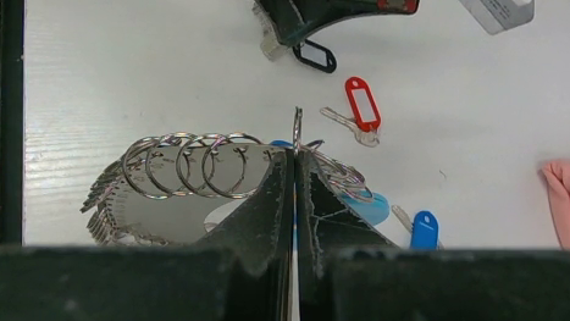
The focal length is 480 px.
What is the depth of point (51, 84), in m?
0.296
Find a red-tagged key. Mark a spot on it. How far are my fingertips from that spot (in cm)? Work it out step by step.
Where the fingertips would meet: pixel (296, 160), depth ~ 14.9 cm
Red-tagged key: pixel (358, 92), depth ~ 39.1 cm
Forward = object depth - fingertip depth = 39.1 - 14.9 = 24.2 cm
Right of the fingertips ~ 4.8 cm
Down from the fingertips ~ -2.9 cm
Straight-line distance = sqrt(forward**2 + right**2 + down**2) = sqrt(24.2**2 + 4.8**2 + (-2.9)**2) = 24.8 cm
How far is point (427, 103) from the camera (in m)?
0.421
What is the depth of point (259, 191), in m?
0.109
